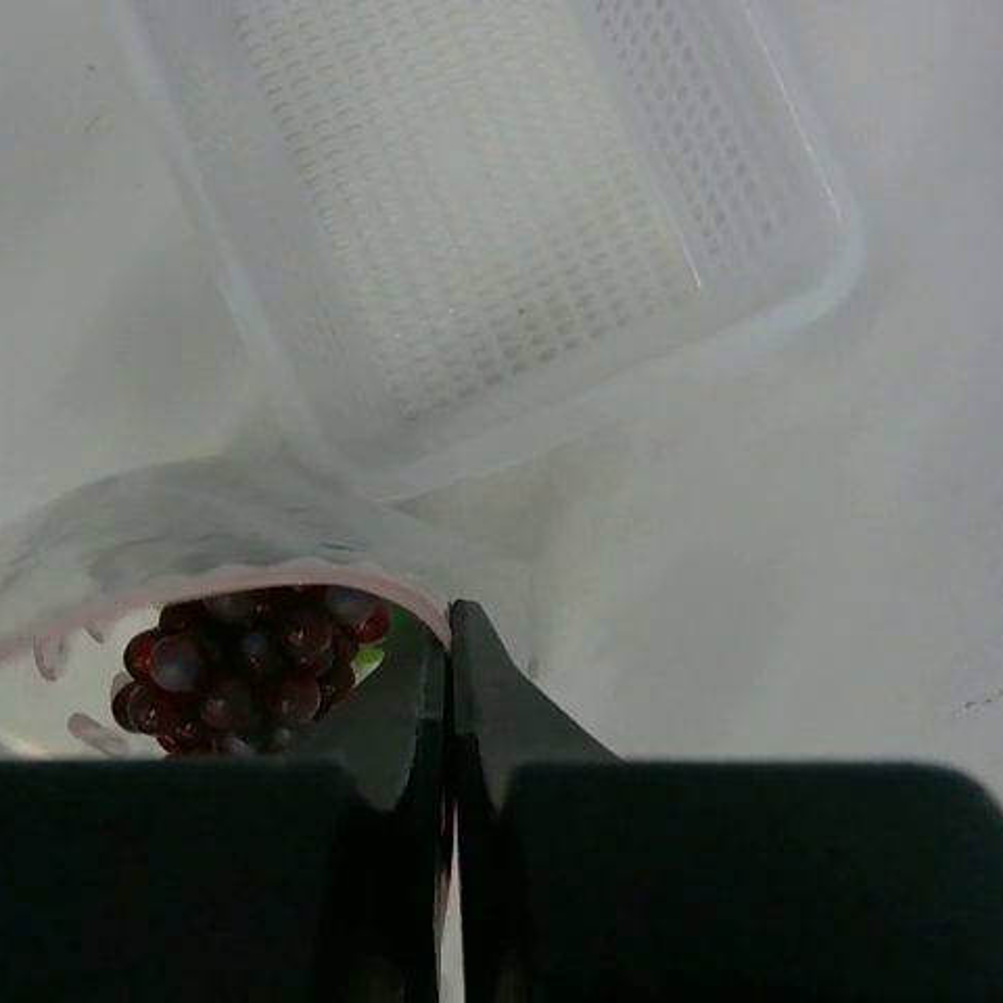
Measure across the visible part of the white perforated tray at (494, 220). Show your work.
Actual size ≈ 25.9 cm
Edges: (218, 271), (772, 45)
Apparent size = sqrt((772 - 218)^2 + (271 - 45)^2) = 598 px
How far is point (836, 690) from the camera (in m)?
0.44
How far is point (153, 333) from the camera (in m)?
0.46
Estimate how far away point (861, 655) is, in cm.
44.3
